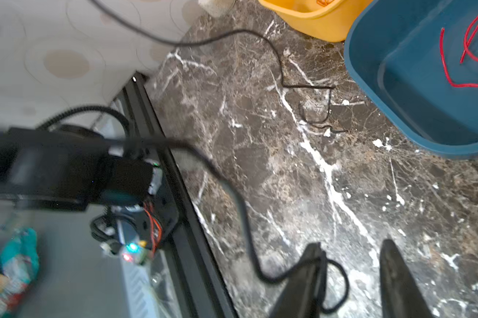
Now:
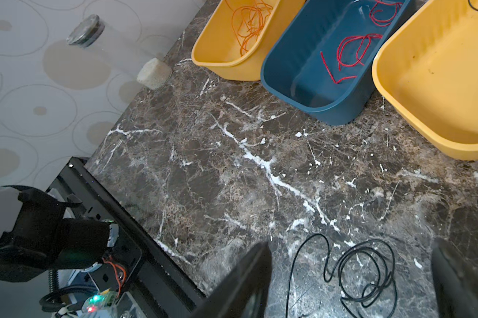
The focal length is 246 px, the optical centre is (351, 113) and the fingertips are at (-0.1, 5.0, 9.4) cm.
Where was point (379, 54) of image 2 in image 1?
out of view
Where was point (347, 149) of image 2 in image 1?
[452, 200]
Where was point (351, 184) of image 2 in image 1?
[450, 261]
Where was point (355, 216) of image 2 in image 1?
[448, 315]
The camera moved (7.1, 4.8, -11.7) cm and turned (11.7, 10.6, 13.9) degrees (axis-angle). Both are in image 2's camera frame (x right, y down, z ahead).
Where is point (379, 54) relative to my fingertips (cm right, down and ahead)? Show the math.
Match in image 1: out of view, so can't triangulate
Depth: about 28.4 cm
Right of the camera: about 3.3 cm
Down from the camera: about -6.4 cm
Offset = (right, down, depth) - fingertips = (3.3, -6.4, 28.4) - (-0.1, 5.0, 9.4) = (3.4, -11.4, 19.0) cm
Between the fingers? no
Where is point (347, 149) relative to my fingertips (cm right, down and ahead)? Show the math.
Match in image 1: (452, 200)
Lens distortion: small
Without the rotation = (452, 200) rotated by (-11.7, -10.6, -13.9) degrees = (432, 230)
Parallax in x = 432 - 347 = 85 px
Pixels from centre = 432 - 351 = 81 px
Depth = (focal length * move right - pixels from centre * move ahead) / parallax = (246 * 7.1 - 81 * (-11.7)) / 85 = (1746.6 - (-947.7)) / 85 = 2694.3 / 85 = 31.7 cm
Right of the camera: about -0.5 cm
Down from the camera: about 4.3 cm
Offset = (right, down, depth) - fingertips = (-0.5, 4.3, 31.7) - (-0.1, 5.0, 9.4) = (-0.4, -0.7, 22.3) cm
Between the fingers? no
